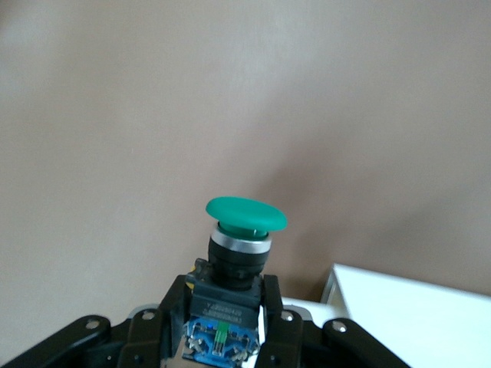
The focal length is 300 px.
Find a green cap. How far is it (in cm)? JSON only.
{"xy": [245, 214], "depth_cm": 13.6}
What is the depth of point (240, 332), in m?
0.13
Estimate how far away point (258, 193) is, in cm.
41.9
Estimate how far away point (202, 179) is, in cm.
42.0
